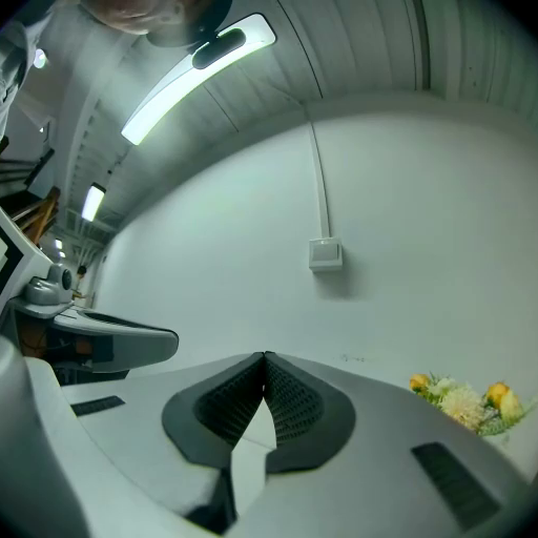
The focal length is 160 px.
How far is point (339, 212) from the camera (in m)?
0.46
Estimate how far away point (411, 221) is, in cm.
35.5
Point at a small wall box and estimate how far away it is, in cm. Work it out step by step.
Pixel: (325, 256)
Opposite edges: (309, 254), (342, 254)
Size in pixels = 342 − 309 = 33 px
Physical size ≈ 8.3 cm
Depth = focal length × physical size ÷ size in pixels = 160 × 8.3 ÷ 33 = 40.2 cm
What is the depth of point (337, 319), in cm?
37.1
